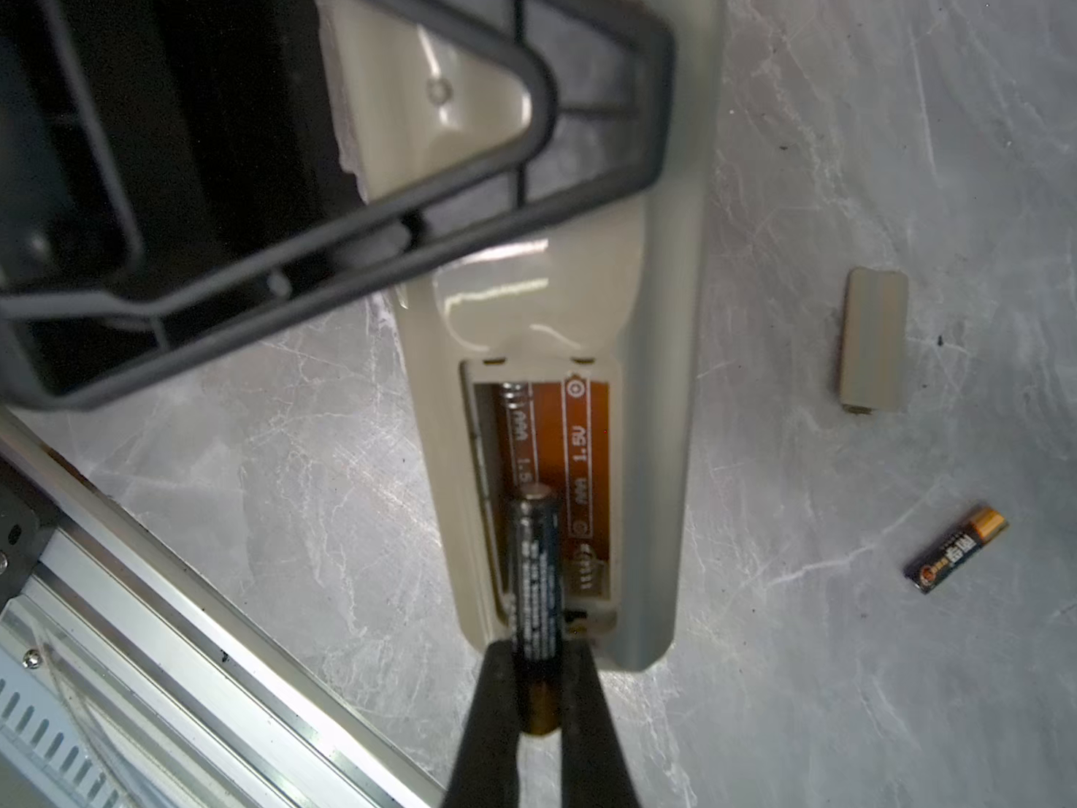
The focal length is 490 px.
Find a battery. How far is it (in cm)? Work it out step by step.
Position in the image: (941, 559)
Edges: (913, 582), (997, 512)
Span in pixels = sqrt((997 - 913)**2 + (582 - 512)**2) = 109 px
Actual span ~ 4.3 cm
Depth = focal length * actual span / span in pixels = 490 * 4.3 / 109 = 19.3 cm
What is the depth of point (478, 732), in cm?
7.0
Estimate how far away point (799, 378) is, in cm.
21.9
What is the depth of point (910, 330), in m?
0.21
